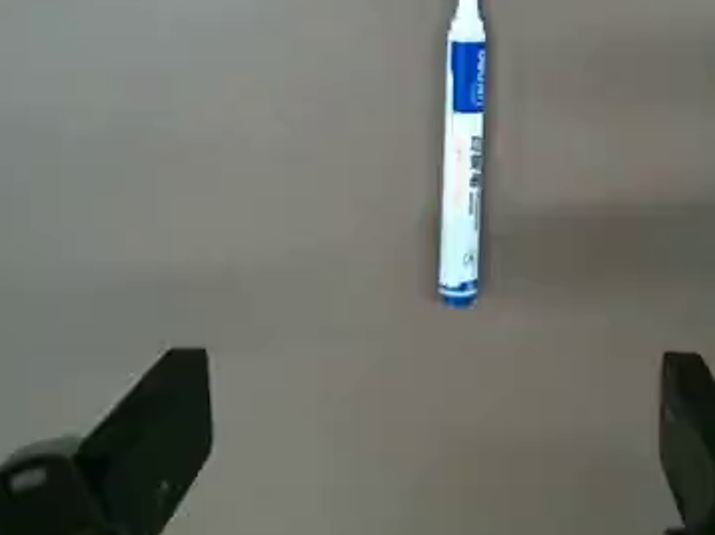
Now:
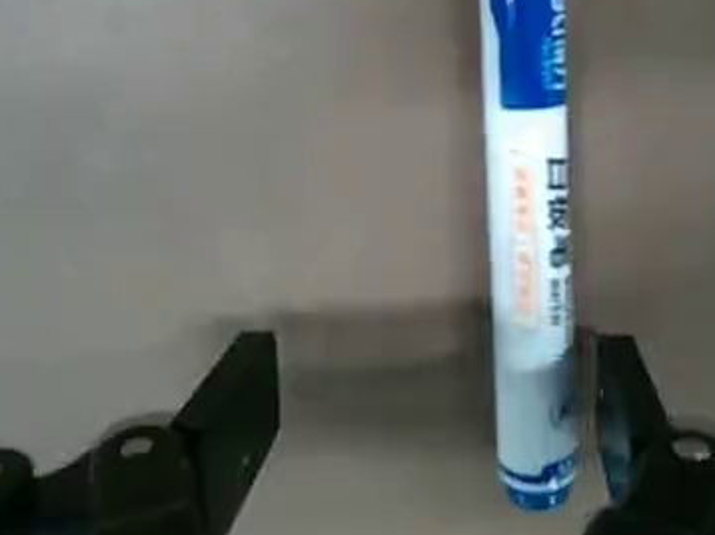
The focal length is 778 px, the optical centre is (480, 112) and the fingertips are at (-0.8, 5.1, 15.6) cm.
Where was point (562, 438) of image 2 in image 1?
[469, 271]
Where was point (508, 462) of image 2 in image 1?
[444, 282]
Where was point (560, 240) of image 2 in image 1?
[474, 174]
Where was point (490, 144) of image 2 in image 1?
[446, 134]
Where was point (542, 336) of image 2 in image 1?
[463, 222]
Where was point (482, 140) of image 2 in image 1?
[443, 133]
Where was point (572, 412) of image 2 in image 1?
[475, 259]
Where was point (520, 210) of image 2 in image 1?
[457, 160]
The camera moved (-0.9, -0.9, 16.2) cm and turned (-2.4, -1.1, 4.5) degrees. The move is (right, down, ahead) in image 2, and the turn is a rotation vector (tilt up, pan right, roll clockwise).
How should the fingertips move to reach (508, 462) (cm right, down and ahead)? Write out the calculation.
In image 1: (444, 282)
Lens distortion: small
Without the rotation = (444, 282) rotated by (2.4, 1.1, -4.5) degrees = (471, 250)
Parallax in y = 250 − 462 = -212 px
Pixels from centre = 250 − 112 = 138 px
Depth = (focal length × move down − pixels from centre × move ahead) / parallax = (778 × (-0.9) − 138 × 16.2) / (-212) = (-700.2 − 2235.6) / (-212) = -2935.8 / (-212) = 13.8 cm
Right of the camera = (x − centre x) × depth / focal length = (508 − 480) × 13.8 / 778 = 0.5 cm
Down from the camera = (y − centre y) × depth / focal length = (462 − 112) × 13.8 / 778 = 6.2 cm
Offset = (right, down, depth) − fingertips = (0.5, 6.2, 13.8) − (-0.8, 5.1, 15.6) = (1.3, 1.1, -1.8) cm
Between the fingers? maybe
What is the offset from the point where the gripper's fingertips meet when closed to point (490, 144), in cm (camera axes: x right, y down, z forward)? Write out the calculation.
In image 1: (446, 134)
Lens distortion: too large to triangulate
Estimated depth ≈ 13.9 cm
Right of the camera = (x − centre x) × depth / focal length = (490 − 480) × 13.9 / 778 = 0.2 cm
Down from the camera = (y − centre y) × depth / focal length = (144 − 112) × 13.9 / 778 = 0.6 cm
Offset = (right, down, depth) − fingertips = (0.2, 0.6, 13.9) − (-0.8, 5.1, 15.6) = (1.0, -4.5, -1.7) cm
Between the fingers? no
